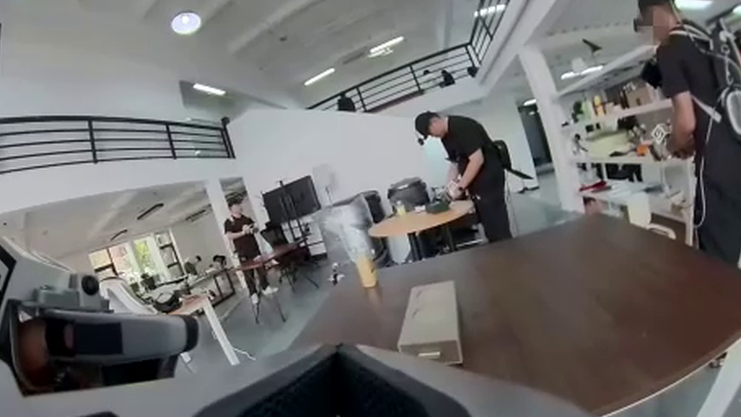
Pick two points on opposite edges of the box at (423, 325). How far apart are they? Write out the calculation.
Real size ≈ 12.2 cm
Edges: (400, 328), (459, 321)
Size in the image = √((459 - 400)² + (328 - 321)²) = 59 px
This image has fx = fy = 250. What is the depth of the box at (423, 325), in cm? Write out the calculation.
Depth = focal length · real size / size in the image = 250 · 12.2 / 59 = 51.7 cm
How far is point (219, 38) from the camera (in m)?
4.726
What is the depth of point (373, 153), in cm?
403.6
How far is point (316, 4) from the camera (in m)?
4.533
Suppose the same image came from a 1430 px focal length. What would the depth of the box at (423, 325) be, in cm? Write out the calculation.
Depth = focal length · real size / size in the image = 1430 · 12.2 / 59 = 295.7 cm
